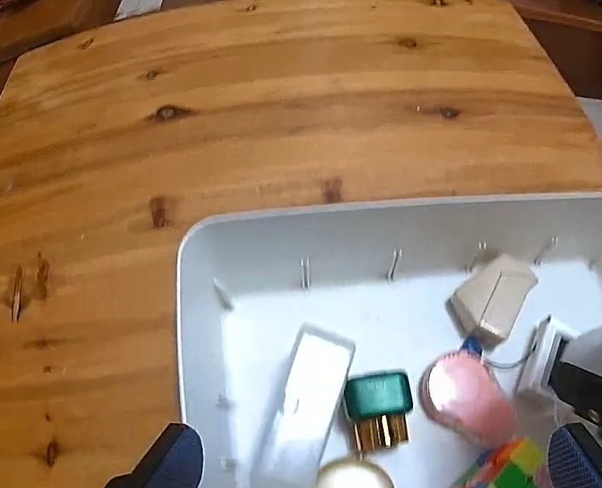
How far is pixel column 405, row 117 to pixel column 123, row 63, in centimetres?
30.0 centimetres
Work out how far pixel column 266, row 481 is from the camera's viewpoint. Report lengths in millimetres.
194 millimetres
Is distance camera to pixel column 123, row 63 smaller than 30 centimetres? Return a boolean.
false
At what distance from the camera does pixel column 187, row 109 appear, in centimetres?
39.0 centimetres
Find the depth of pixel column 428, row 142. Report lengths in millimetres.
364 millimetres
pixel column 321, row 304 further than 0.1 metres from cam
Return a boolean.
true
